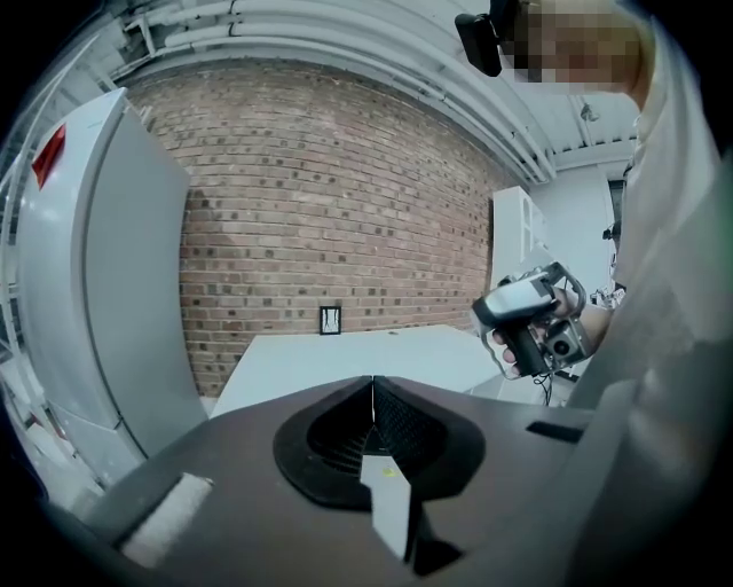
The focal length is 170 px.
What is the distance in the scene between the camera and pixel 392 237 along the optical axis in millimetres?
1001

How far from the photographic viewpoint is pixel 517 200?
1094 mm

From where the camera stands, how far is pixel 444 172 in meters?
1.11

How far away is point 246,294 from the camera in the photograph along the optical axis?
0.74m

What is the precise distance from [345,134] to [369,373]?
1238mm

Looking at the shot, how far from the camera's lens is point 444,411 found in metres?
0.06

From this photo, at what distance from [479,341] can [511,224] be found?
1.06 metres

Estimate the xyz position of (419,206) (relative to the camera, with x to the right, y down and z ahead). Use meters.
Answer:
(0.333, -0.561, 1.053)

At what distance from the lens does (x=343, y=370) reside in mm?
570

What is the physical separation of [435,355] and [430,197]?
3.328ft

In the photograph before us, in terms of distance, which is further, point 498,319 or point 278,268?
point 278,268

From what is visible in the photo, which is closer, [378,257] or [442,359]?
[442,359]

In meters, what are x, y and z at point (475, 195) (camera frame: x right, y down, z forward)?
(0.940, -0.850, 1.269)

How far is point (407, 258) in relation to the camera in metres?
1.06

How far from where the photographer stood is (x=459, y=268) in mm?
1265

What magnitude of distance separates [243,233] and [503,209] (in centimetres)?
191.6

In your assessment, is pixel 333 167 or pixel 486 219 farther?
pixel 486 219

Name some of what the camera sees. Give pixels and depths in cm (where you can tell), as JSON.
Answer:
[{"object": "grey cabinet", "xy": [93, 288]}, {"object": "brick wall", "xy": [322, 219], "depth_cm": 83.5}]
